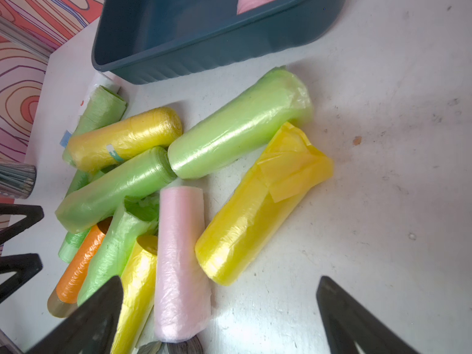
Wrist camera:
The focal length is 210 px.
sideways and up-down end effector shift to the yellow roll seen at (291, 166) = right by 5.6 centimetres; up by 1.7 centimetres
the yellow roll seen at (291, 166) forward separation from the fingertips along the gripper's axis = 8.6 centimetres
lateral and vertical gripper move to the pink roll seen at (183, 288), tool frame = left by 3.5 centimetres; down by 9.4 centimetres
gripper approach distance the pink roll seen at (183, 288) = 6.6 centimetres
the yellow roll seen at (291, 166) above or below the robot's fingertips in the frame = above
